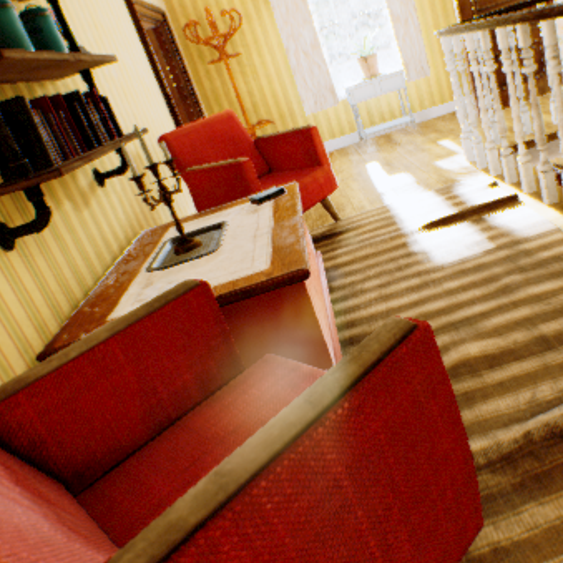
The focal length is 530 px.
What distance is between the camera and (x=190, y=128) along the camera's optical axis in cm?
448

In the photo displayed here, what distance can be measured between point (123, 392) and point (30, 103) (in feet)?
4.81

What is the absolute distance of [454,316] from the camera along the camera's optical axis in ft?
8.49

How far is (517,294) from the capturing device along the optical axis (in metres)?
2.54

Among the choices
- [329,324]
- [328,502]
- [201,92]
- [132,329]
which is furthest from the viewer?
[201,92]

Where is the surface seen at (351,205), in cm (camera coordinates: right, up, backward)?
(69, 75, -505)

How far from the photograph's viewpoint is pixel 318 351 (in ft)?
7.37

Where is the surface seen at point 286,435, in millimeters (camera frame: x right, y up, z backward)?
(13, -241, -859)

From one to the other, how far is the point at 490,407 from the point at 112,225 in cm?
241

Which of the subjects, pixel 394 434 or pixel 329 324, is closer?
pixel 394 434

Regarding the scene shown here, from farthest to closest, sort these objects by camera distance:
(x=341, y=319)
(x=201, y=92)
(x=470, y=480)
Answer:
(x=201, y=92), (x=341, y=319), (x=470, y=480)

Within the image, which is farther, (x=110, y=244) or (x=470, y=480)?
(x=110, y=244)

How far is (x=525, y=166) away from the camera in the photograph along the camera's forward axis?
3701mm

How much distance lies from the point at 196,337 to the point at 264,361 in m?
0.24

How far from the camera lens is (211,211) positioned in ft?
11.7

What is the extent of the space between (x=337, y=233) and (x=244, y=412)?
2.88 meters

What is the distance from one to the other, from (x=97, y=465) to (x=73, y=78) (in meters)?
2.72

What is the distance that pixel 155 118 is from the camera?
16.5 feet

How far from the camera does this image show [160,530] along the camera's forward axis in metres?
0.77

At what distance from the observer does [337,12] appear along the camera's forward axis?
7.39m

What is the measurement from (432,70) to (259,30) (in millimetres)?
2583

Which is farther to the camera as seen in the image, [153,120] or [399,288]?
[153,120]

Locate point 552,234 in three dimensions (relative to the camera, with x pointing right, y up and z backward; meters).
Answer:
(1.62, 0.28, -3.00)
